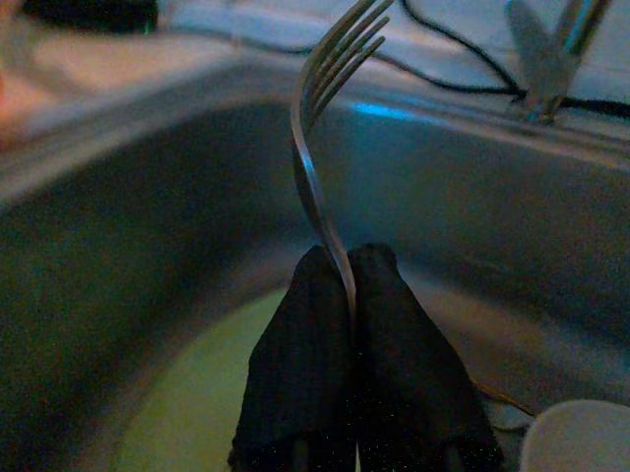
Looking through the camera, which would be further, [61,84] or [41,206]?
[61,84]

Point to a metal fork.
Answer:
(317, 107)

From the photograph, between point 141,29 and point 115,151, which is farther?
point 141,29

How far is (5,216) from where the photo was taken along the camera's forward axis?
175 mm

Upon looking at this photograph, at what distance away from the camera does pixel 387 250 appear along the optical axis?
0.282ft

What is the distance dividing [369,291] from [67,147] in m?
0.210

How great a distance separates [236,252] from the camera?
1.144 feet

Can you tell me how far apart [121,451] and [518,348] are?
1.013ft

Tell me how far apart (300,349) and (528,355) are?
33.4cm

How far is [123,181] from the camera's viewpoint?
232 millimetres

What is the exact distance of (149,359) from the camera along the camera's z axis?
281 mm

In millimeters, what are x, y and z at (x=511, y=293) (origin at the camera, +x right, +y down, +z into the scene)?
(172, 54, 343)

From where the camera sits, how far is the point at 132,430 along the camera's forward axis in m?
0.255

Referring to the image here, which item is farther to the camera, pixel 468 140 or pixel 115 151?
pixel 468 140

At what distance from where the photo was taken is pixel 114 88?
288 millimetres

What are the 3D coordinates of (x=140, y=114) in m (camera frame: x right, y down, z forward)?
(-0.115, -0.077, 0.257)

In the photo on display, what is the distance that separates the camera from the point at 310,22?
0.393m

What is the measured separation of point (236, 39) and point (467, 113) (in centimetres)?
25.4
